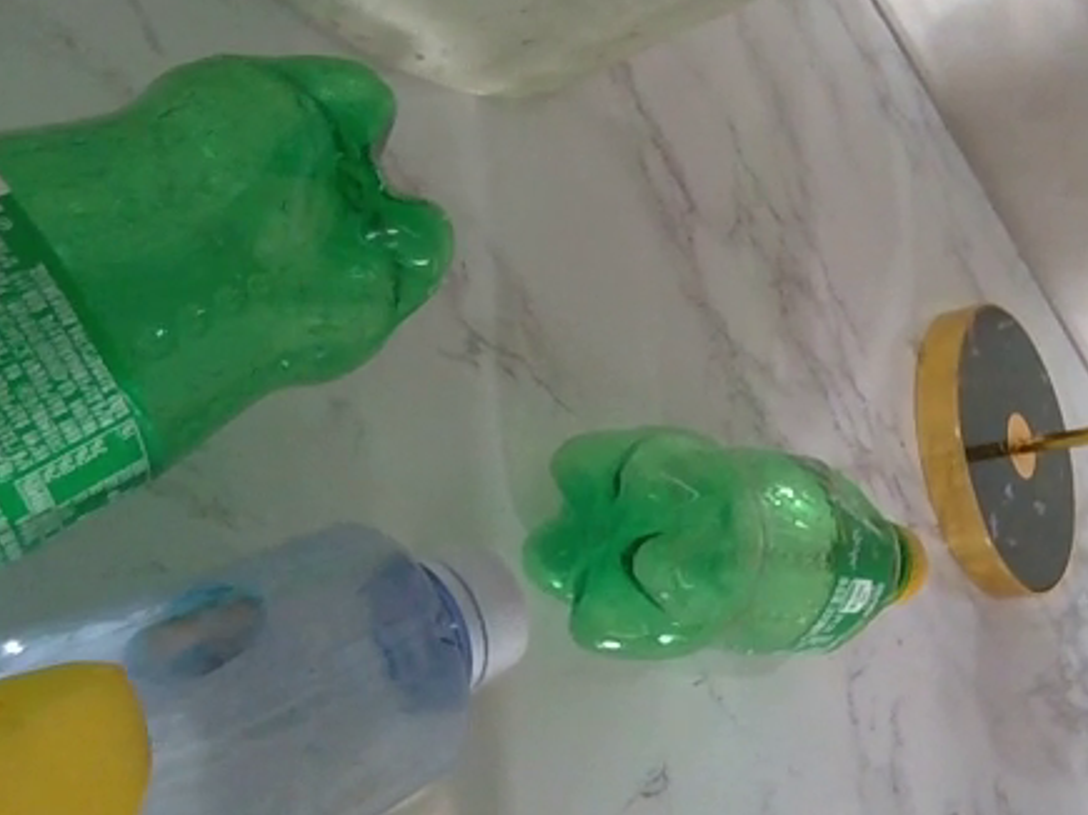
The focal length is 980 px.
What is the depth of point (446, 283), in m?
0.267
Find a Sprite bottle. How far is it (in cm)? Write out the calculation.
Location: (81, 356)
Opposite edges: (49, 129), (155, 476)
Apparent size = √((155 − 49)² + (476 − 129)²) = 363 px
True size ≈ 5.5 cm
Distance = focal length × true size ÷ apparent size = 980 × 5.5 ÷ 363 = 14.8 cm
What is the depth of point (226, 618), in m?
0.170
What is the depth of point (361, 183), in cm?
17.5
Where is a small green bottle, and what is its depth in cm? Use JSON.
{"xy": [716, 546], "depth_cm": 24.5}
